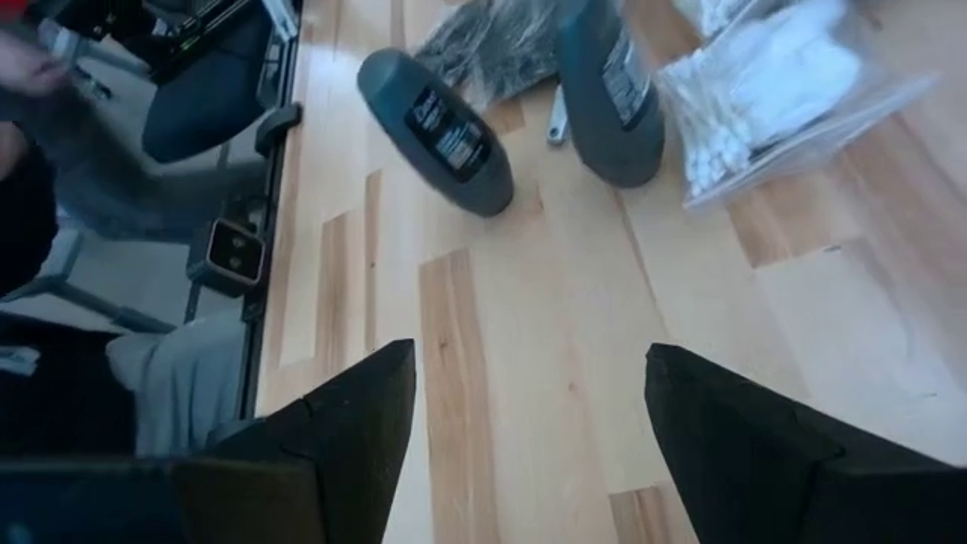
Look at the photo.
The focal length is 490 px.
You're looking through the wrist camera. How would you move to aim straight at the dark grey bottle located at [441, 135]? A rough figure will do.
left 3cm, then up 3cm
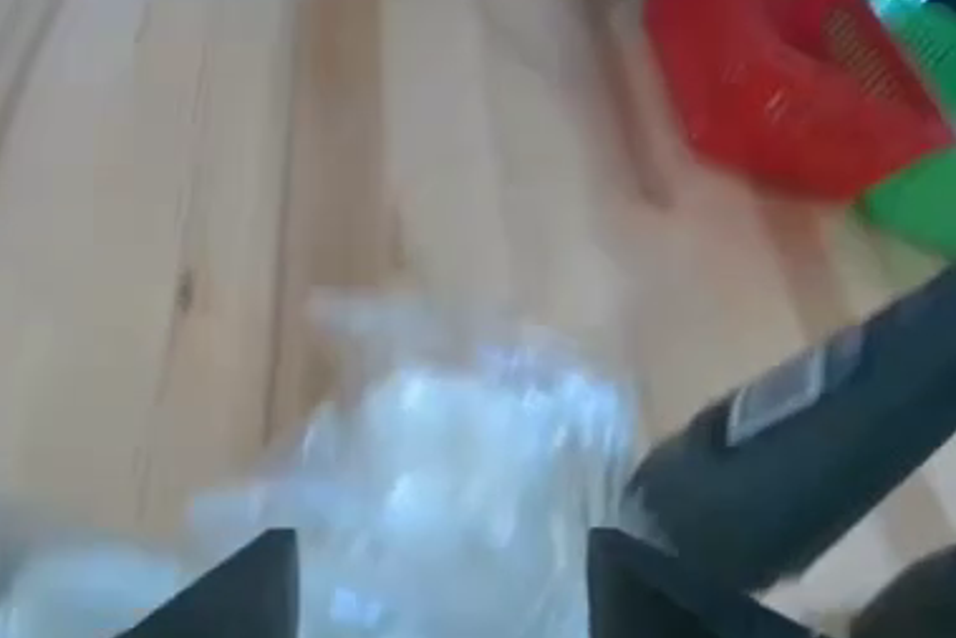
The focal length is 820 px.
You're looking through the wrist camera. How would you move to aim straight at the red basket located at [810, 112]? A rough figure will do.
right 17cm, then up 6cm
